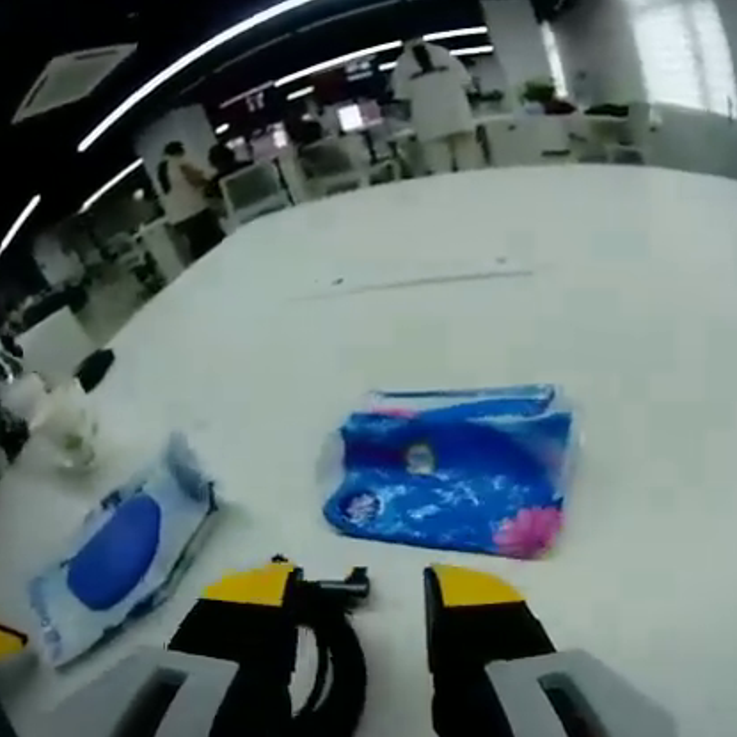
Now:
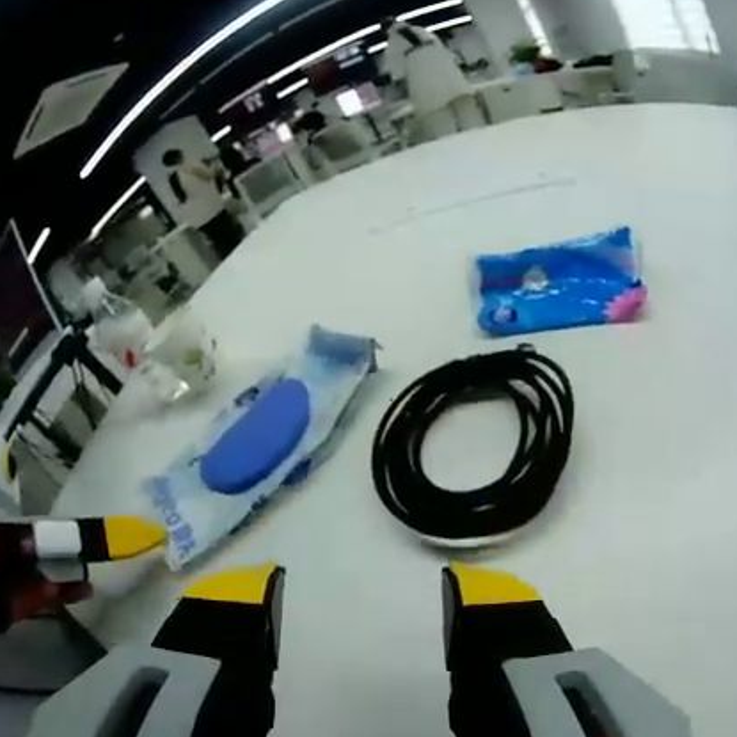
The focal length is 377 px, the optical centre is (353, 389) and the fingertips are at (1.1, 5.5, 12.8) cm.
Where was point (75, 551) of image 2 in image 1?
out of view
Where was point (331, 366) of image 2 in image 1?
[179, 492]
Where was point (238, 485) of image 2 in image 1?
[96, 603]
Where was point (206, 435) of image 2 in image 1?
[75, 539]
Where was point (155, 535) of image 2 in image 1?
[14, 645]
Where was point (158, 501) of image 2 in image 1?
[32, 603]
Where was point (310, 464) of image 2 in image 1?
[151, 602]
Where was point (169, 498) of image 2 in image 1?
[41, 601]
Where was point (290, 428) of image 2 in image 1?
[140, 554]
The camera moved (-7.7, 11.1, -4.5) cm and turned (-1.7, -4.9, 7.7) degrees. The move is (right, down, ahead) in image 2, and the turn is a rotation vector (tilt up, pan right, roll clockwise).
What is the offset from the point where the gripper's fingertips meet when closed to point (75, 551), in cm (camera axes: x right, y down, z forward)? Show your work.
Match in image 1: out of view, so can't triangulate
Estimated depth ≈ 16.6 cm
Right of the camera ≈ -16.8 cm
Down from the camera ≈ 9.8 cm
From the fingertips = (right, down, depth) − fingertips = (-16.8, 9.8, 16.6) − (1.1, 5.5, 12.8) = (-17.9, 4.3, 3.8) cm
Would the fingertips close on that exact spot? no
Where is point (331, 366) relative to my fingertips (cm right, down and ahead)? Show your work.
Match in image 1: (179, 492)
Lens distortion: too large to triangulate
Estimated depth ≈ 29.9 cm
Right of the camera = (x − centre x) × depth ÷ focal length = (331 − 353) × 29.9 ÷ 377 = -1.7 cm
Down from the camera = (y − centre y) × depth ÷ focal length = (366 − 389) × 29.9 ÷ 377 = -1.8 cm
From the fingertips = (right, down, depth) − fingertips = (-1.7, -1.8, 29.9) − (1.1, 5.5, 12.8) = (-2.8, -7.3, 17.1) cm
Would the fingertips close on that exact spot? no
